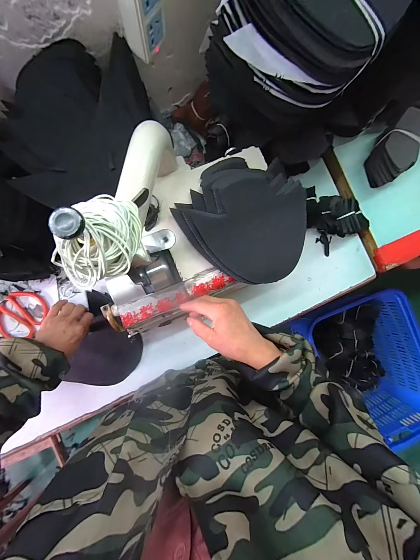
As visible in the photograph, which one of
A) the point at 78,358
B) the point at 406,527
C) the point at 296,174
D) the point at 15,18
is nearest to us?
the point at 406,527

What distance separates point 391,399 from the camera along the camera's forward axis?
1.219 metres

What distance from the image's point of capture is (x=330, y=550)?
6.28 inches

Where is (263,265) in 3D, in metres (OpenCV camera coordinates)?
(0.092, -0.024, 0.386)

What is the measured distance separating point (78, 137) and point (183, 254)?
0.229 meters

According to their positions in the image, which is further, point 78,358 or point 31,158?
point 78,358

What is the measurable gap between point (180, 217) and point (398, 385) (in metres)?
1.503

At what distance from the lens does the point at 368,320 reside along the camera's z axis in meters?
1.134

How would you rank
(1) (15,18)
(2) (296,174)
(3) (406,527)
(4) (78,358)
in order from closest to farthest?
1. (3) (406,527)
2. (1) (15,18)
3. (4) (78,358)
4. (2) (296,174)

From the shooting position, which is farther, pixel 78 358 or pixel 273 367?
pixel 78 358

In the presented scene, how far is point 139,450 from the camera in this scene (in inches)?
9.73

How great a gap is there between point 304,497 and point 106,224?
27.5 cm

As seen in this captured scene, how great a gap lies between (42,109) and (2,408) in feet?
1.345

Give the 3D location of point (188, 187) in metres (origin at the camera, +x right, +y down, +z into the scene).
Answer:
(-0.037, -0.158, 0.384)

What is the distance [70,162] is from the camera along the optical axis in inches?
13.49

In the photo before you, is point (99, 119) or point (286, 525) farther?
point (99, 119)

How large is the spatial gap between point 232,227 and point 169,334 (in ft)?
0.943

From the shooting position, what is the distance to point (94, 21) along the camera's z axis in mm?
302

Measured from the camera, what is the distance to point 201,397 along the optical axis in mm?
298

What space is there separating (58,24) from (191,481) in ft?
1.818

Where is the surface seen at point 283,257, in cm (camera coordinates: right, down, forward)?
(12.7, -3.8, 38.7)

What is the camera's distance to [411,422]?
44.21 inches

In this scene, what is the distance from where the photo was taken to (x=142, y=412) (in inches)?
11.44
